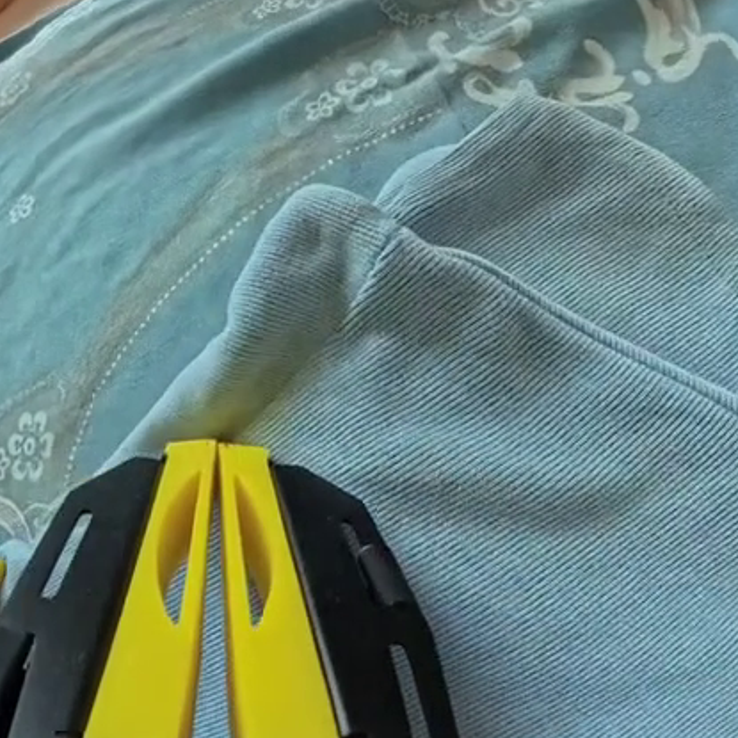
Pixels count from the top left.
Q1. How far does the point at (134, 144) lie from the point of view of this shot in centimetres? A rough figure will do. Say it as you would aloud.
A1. thirty-five centimetres

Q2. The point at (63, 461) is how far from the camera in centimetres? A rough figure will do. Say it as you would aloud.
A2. twenty-eight centimetres

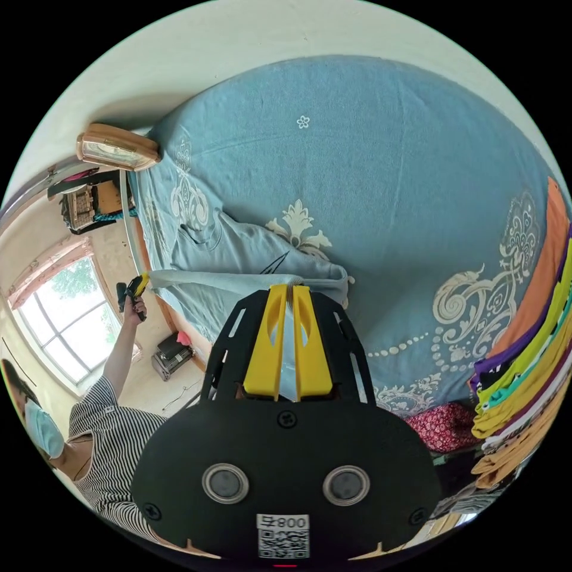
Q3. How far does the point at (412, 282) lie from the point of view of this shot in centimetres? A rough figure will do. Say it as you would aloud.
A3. twenty-seven centimetres

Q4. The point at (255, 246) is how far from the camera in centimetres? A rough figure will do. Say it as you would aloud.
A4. forty-one centimetres

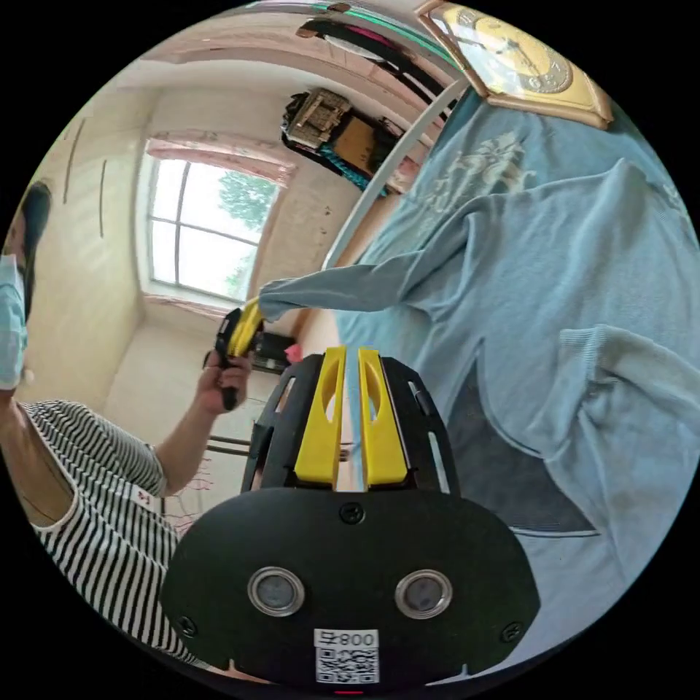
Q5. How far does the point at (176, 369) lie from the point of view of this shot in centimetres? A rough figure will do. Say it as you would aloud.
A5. three hundred seventy-two centimetres

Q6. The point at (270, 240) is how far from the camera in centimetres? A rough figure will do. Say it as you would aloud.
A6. three hundred six centimetres

